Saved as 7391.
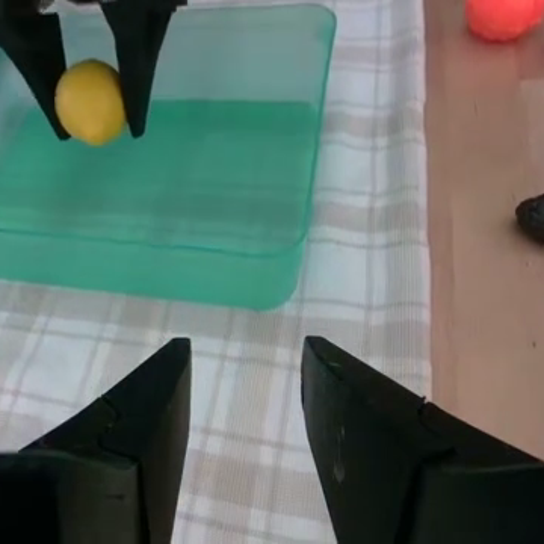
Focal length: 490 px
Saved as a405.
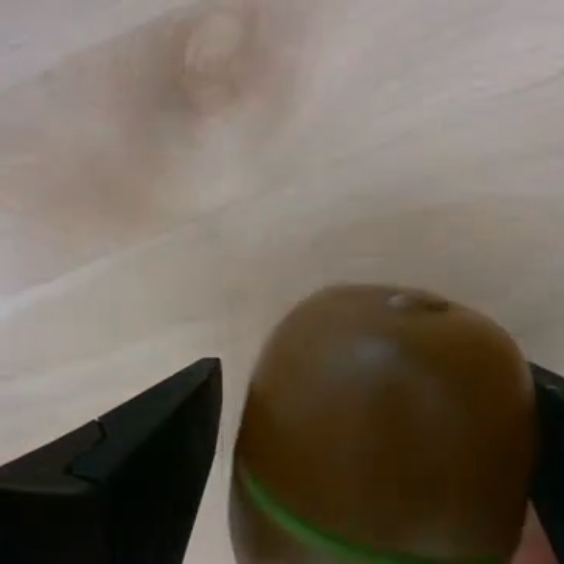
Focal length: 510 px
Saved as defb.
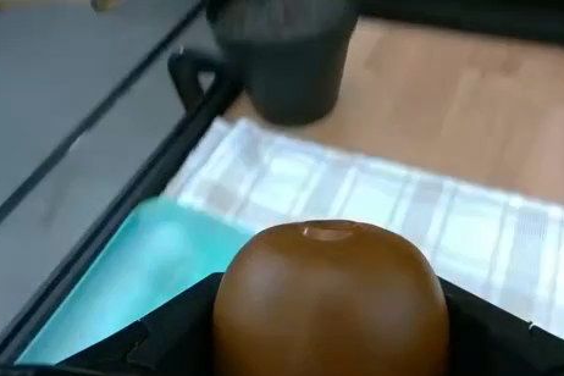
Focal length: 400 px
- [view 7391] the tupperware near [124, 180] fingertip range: 25.3 centimetres.
